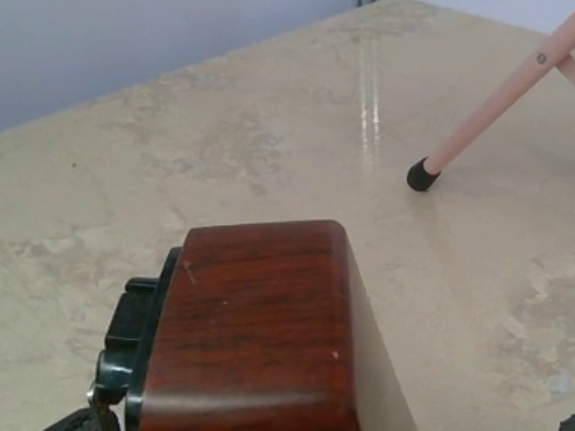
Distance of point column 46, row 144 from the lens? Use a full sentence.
Point column 46, row 144 has a depth from the camera of 56.4 centimeters.
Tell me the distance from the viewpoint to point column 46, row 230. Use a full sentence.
Along the camera's viewing axis, point column 46, row 230 is 44.8 centimeters out.
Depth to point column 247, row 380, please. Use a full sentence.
The camera is separated from point column 247, row 380 by 6.8 centimeters.
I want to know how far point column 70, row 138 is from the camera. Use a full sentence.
Measured from the camera, point column 70, row 138 is 56.8 centimeters away.
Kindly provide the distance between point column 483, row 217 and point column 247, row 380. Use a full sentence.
Point column 483, row 217 and point column 247, row 380 sit about 36.9 centimeters from each other.
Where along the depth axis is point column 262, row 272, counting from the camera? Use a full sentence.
The distance between the lens and point column 262, row 272 is 8.2 centimeters.
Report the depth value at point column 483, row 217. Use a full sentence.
The distance between the lens and point column 483, row 217 is 40.8 centimeters.
